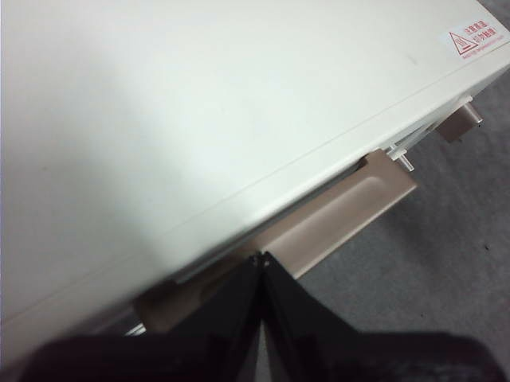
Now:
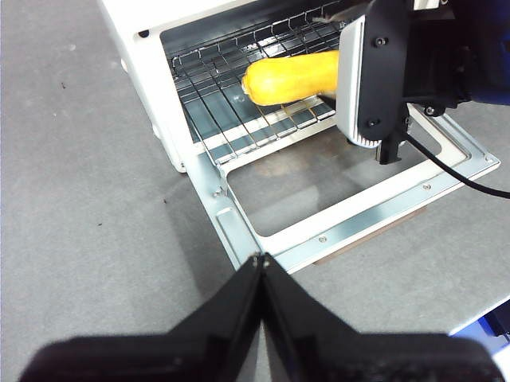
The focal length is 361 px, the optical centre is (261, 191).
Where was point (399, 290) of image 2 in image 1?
out of view
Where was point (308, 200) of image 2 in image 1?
out of view
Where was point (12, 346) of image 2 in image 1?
out of view
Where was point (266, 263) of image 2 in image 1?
on the gripper
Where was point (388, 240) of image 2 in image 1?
out of view
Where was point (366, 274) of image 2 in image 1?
out of view
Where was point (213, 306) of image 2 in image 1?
on the gripper
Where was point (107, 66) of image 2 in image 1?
out of view
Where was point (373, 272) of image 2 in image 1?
out of view
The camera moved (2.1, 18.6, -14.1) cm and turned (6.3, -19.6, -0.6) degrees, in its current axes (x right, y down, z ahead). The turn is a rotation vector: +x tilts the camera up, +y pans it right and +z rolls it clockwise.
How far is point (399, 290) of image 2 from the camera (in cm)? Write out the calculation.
Match in image 1: out of view, so can't triangulate
Estimated depth ≈ 34.7 cm
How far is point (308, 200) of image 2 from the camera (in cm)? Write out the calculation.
Match in image 1: out of view, so can't triangulate
Estimated depth ≈ 40.2 cm
